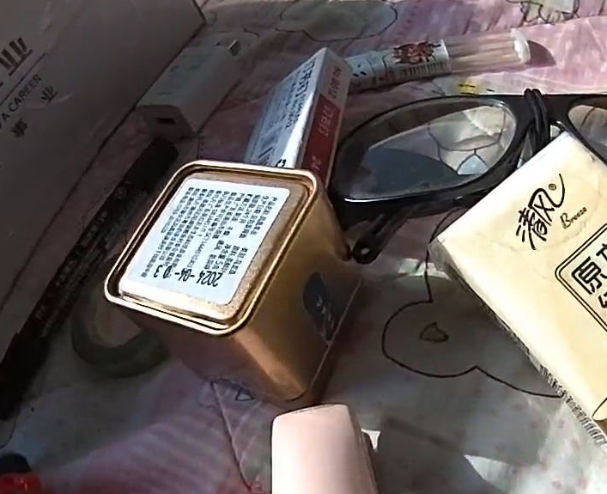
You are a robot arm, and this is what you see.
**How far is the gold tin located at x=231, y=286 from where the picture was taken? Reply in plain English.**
Maybe 11.7 centimetres.

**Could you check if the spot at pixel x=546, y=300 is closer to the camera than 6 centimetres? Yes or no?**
No.

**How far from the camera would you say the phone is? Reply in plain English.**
I can't tell, because I don't see any phone.

